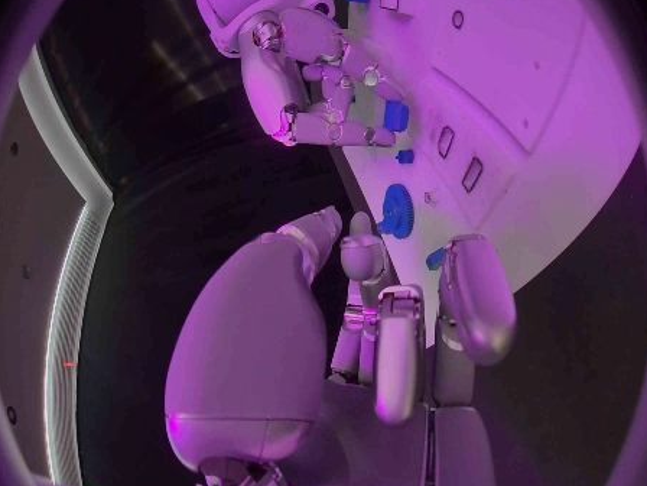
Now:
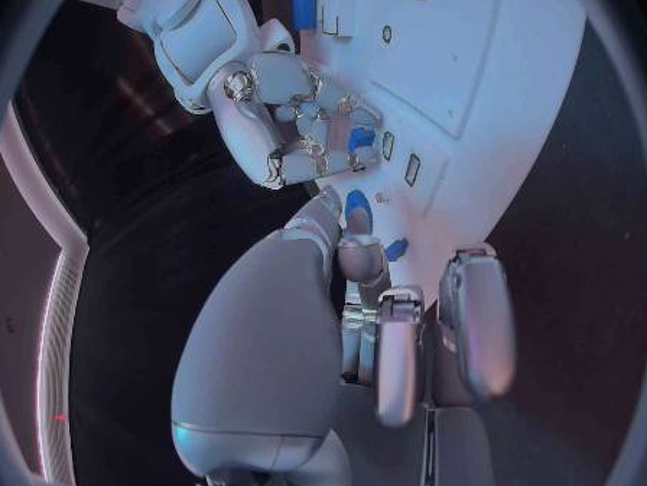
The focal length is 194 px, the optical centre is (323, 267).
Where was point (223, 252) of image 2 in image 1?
[247, 225]
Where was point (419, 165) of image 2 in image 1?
[481, 172]
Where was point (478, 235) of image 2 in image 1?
[537, 261]
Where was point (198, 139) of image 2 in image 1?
[229, 111]
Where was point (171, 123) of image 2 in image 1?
[203, 90]
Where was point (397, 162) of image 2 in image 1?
[455, 163]
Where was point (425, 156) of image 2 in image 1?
[489, 164]
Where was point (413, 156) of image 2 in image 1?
[476, 161]
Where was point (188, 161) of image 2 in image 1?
[219, 129]
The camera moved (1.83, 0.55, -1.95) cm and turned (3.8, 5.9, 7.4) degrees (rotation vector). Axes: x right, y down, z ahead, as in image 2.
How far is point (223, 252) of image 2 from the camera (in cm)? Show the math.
Same point in image 1: (247, 225)
Lens distortion: too large to triangulate
Depth by eye ≈ 75.0 cm
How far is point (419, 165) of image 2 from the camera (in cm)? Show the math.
Same point in image 1: (481, 172)
Lens distortion: too large to triangulate
Depth by eye ≈ 14.8 cm
